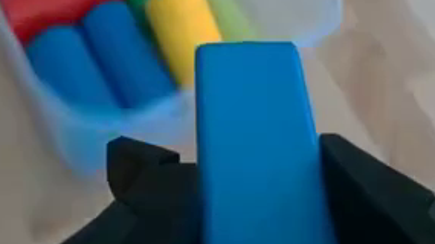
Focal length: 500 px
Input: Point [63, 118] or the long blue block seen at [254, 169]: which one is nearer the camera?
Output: The long blue block seen at [254, 169].
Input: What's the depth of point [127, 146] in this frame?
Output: Roughly 104 millimeters.
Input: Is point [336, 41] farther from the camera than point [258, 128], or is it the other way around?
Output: Point [336, 41].
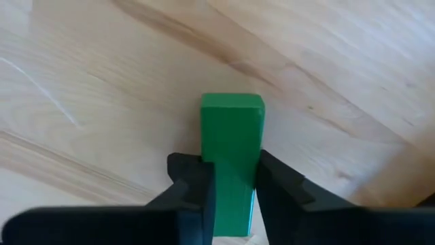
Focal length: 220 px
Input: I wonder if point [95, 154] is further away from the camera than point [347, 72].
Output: Yes.
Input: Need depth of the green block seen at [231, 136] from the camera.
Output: Roughly 84 millimeters.
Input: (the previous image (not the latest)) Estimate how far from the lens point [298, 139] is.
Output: Roughly 97 millimeters.
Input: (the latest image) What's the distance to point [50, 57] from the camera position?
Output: Roughly 88 millimeters.
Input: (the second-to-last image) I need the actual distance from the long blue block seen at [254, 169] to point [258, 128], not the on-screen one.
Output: Roughly 9 millimeters.
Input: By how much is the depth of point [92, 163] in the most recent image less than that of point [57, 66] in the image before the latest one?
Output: 121 millimeters.
